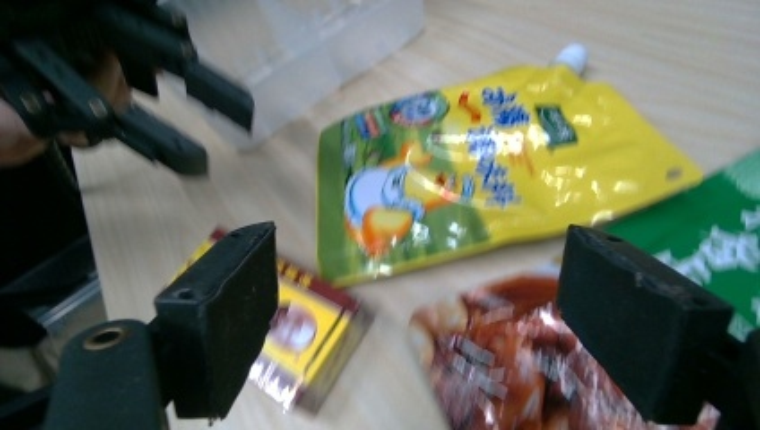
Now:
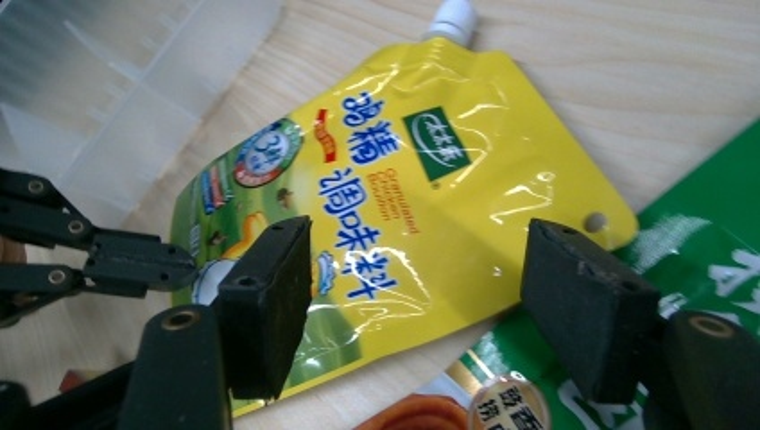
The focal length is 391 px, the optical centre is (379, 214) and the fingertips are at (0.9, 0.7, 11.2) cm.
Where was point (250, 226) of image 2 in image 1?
[406, 149]
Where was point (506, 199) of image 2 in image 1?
[607, 162]
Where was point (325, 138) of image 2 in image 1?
[470, 107]
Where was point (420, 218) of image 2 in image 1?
[539, 165]
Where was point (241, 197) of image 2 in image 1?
[397, 131]
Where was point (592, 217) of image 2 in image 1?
[671, 174]
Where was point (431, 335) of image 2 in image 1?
[547, 232]
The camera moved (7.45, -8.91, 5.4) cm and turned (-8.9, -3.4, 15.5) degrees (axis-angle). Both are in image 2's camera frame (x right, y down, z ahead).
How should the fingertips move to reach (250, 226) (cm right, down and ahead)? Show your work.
In image 1: (406, 149)
Lens distortion: small
Corrected for the turn = (406, 149) rotated by (8.9, 3.4, -15.5) degrees = (403, 76)
Parallax in x = 403 - 250 = 153 px
Pixels from centre = 403 - 379 = 24 px
Depth = (focal length * move right - pixels from centre * move ahead) / parallax = (391 * 7.45 - 24 * 5.4) / 153 = (2912.95 - 129.6) / 153 = 2783.35 / 153 = 18.2 cm
Right of the camera = (x - centre x) * depth / focal length = (250 - 379) * 18.2 / 391 = -6.0 cm
Down from the camera = (y - centre y) * depth / focal length = (226 - 214) * 18.2 / 391 = 0.6 cm
Offset = (right, down, depth) - fingertips = (-6.0, 0.6, 18.2) - (0.9, 0.7, 11.2) = (-6.9, -0.1, 7.0) cm
Is that point where the fingertips would close? no
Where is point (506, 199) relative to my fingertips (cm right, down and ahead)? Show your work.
In image 1: (607, 162)
Lens distortion: small
Corrected for the turn = (607, 162) rotated by (8.9, 3.4, -15.5) degrees = (618, 27)
Parallax in y = 27 - 199 = -172 px
Pixels from centre = 27 - 214 = -187 px
Depth = (focal length * move down - pixels from centre * move ahead) / parallax = (391 * (-8.91) - (-187) * 5.4) / (-172) = (-3483.81 - (-1009.8)) / (-172) = -2474.01 / (-172) = 14.4 cm
Right of the camera = (x - centre x) * depth / focal length = (506 - 379) * 14.4 / 391 = 4.7 cm
Down from the camera = (y - centre y) * depth / focal length = (199 - 214) * 14.4 / 391 = -0.6 cm
Offset = (right, down, depth) - fingertips = (4.7, -0.6, 14.4) - (0.9, 0.7, 11.2) = (3.8, -1.3, 3.2) cm
Is that point where the fingertips would close? no
